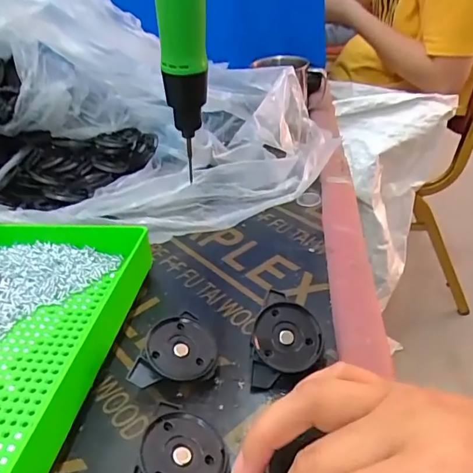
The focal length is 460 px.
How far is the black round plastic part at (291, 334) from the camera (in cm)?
28.1
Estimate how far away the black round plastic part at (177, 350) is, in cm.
28.4
